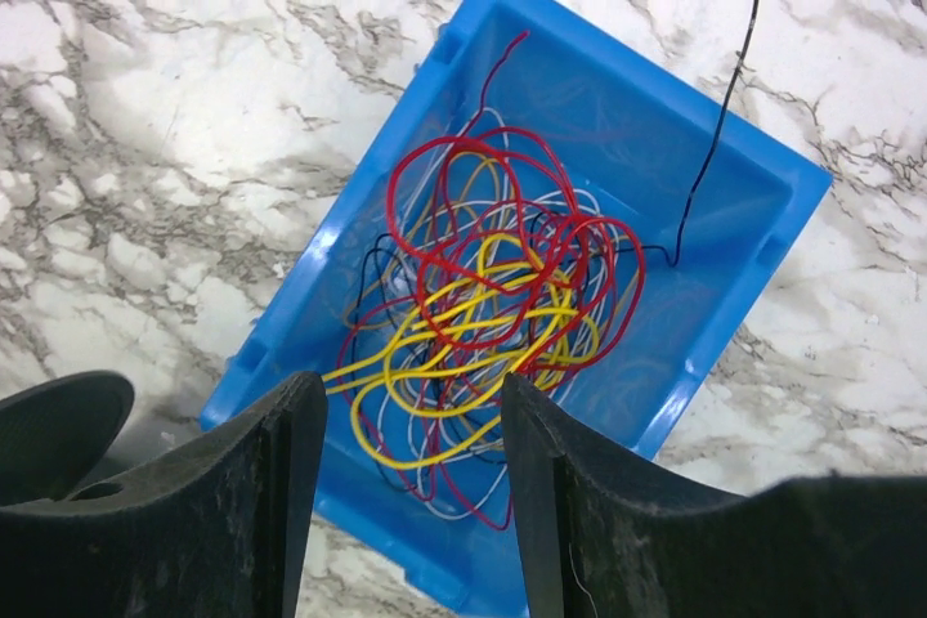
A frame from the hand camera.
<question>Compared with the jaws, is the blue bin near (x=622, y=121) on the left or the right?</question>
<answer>right</answer>
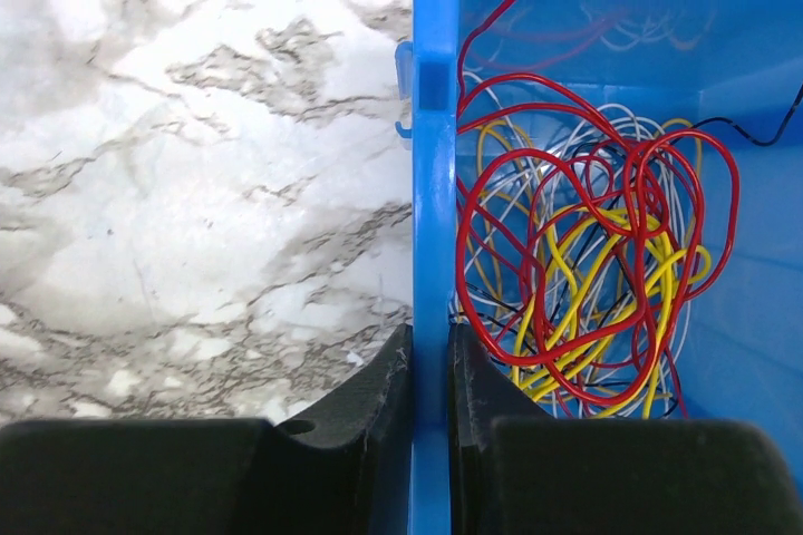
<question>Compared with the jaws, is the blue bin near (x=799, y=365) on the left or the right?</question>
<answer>right</answer>
